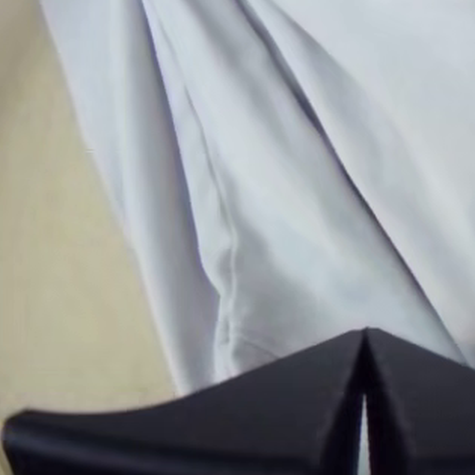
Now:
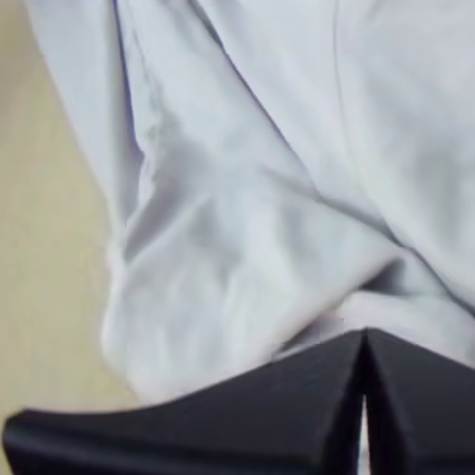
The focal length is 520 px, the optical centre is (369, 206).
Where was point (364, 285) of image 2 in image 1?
hidden
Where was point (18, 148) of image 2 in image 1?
[38, 136]
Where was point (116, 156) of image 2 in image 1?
[130, 152]
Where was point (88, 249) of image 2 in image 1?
[105, 257]
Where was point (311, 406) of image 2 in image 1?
on the gripper
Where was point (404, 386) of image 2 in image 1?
on the gripper
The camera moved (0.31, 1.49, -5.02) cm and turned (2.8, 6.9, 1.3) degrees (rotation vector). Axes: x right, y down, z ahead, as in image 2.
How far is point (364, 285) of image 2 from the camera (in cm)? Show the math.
Same point in image 1: hidden, so can't triangulate
Depth by eye ~ 15.9 cm
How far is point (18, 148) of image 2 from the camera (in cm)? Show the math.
Same point in image 1: (38, 136)
Lens distortion: too large to triangulate
Depth by eye ~ 31.3 cm
